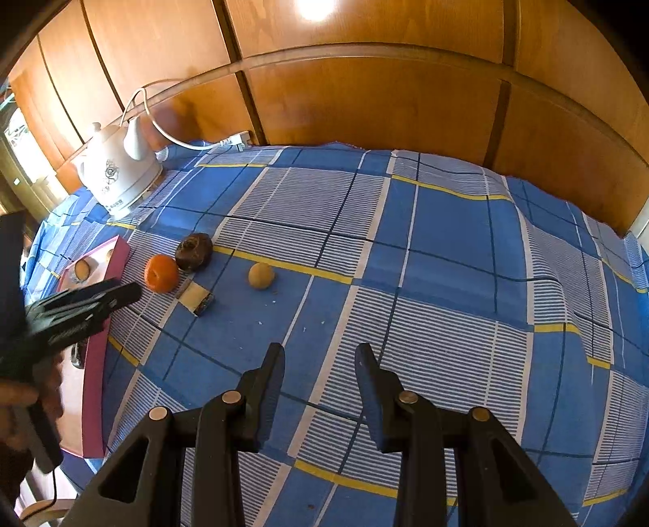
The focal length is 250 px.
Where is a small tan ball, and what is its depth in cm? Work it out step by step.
Location: (260, 275)
Endpoints: (255, 288), (267, 264)
Span in pixels = √((267 - 255)² + (288 - 264)²) = 27 px
Real span ≈ 2.4 cm
Depth = focal length × real span / span in pixels = 250 × 2.4 / 27 = 22.2 cm
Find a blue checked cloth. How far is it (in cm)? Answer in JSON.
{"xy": [481, 288], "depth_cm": 19.3}
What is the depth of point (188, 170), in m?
0.386
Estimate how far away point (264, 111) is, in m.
0.341
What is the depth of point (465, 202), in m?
0.247
